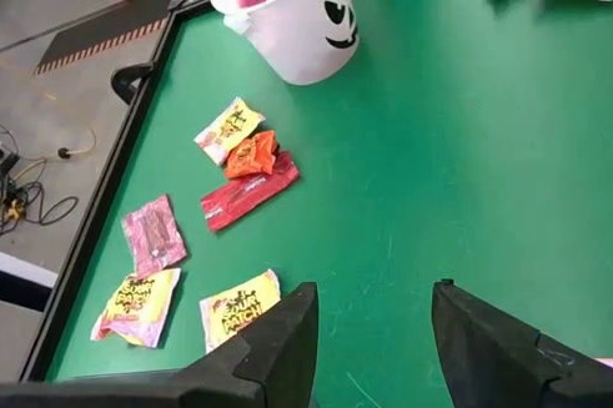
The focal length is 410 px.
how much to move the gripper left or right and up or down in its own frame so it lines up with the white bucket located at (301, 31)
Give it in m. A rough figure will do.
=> Left 0.05m, up 0.10m.
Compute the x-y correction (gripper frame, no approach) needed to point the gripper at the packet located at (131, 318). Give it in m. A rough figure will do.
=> Left 0.21m, down 0.16m.
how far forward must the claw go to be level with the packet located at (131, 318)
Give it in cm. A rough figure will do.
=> 24cm.
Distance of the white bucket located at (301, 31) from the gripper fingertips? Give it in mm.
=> 375mm.
